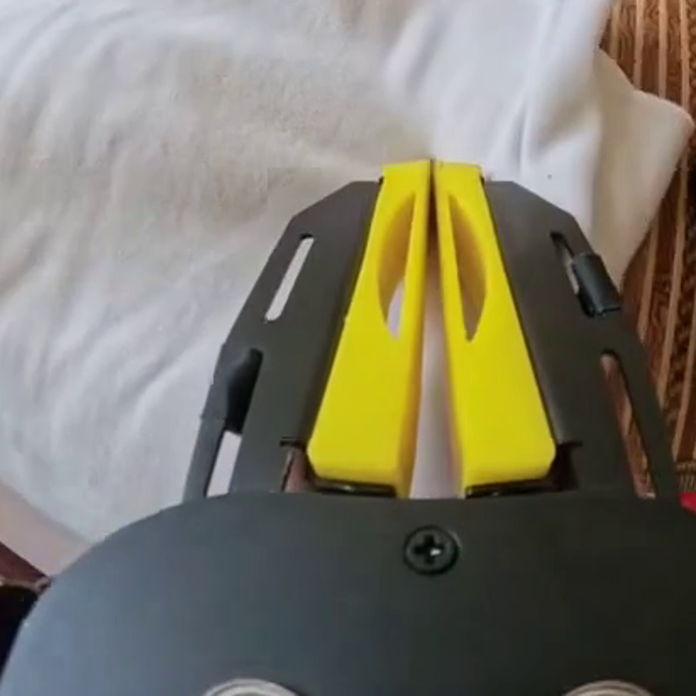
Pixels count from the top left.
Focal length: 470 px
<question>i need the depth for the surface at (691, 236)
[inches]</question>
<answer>7.2 inches.</answer>
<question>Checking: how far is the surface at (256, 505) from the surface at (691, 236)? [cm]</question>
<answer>22.2 centimeters.</answer>
